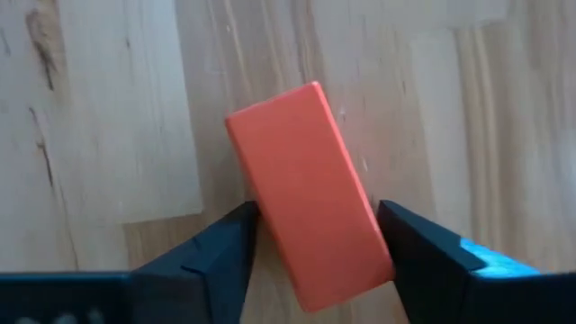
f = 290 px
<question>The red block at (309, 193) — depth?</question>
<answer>The estimated depth of the red block at (309, 193) from the camera is 8.2 centimeters.</answer>
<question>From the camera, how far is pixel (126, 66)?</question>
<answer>Measured from the camera, pixel (126, 66) is 11.3 centimeters away.</answer>
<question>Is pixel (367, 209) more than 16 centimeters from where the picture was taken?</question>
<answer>no</answer>
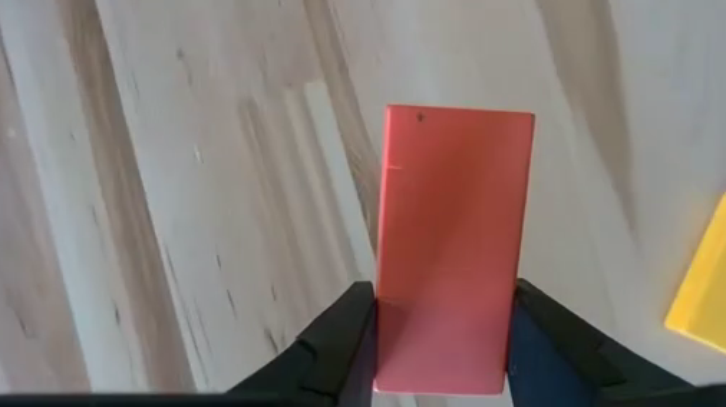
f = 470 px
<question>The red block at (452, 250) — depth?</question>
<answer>The estimated depth of the red block at (452, 250) from the camera is 9.2 centimeters.</answer>
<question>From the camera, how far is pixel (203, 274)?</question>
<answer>Measured from the camera, pixel (203, 274) is 19.8 centimeters away.</answer>
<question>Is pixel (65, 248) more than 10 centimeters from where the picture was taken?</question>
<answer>yes</answer>
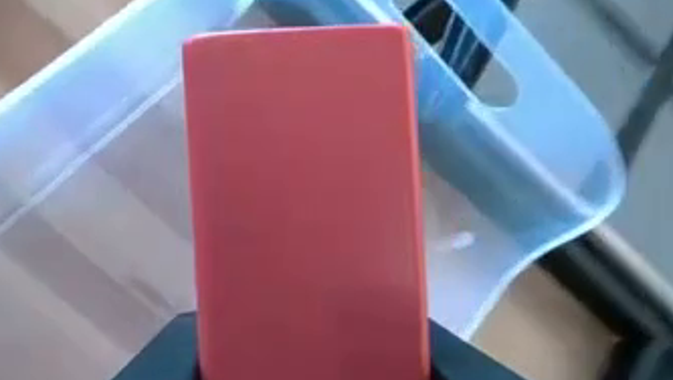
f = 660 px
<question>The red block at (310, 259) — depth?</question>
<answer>The estimated depth of the red block at (310, 259) from the camera is 8.4 centimeters.</answer>
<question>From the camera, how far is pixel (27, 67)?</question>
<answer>Measured from the camera, pixel (27, 67) is 22.3 centimeters away.</answer>
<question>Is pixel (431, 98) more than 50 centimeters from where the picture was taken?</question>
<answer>no</answer>
